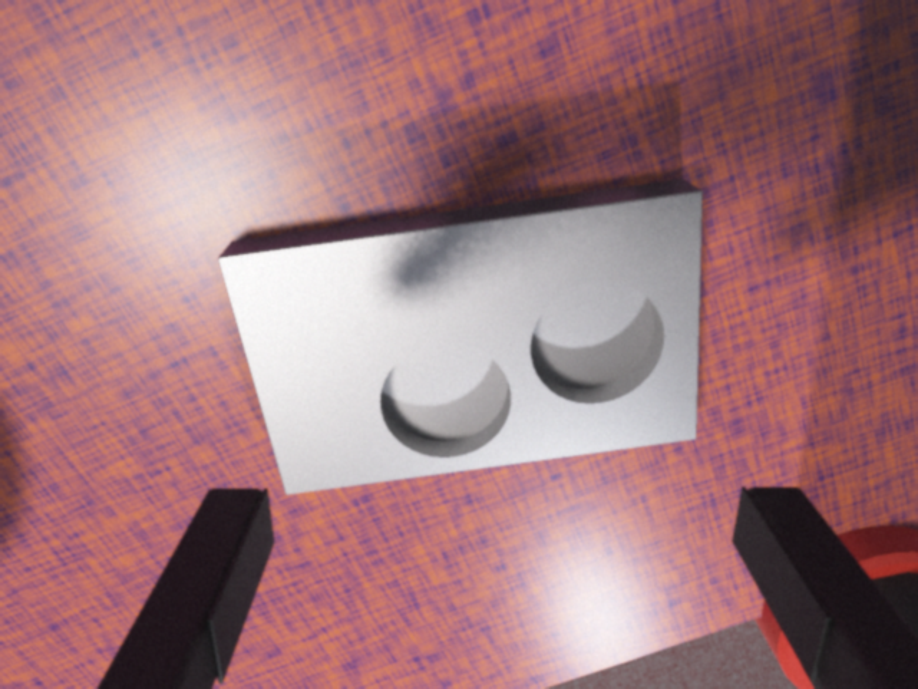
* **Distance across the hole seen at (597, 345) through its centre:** 4.7 centimetres
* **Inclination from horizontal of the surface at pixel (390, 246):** 0 degrees
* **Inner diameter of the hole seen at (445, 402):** 4.7 centimetres
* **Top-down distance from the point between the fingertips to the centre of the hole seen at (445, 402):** 2.9 centimetres
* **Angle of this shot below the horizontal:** 65 degrees
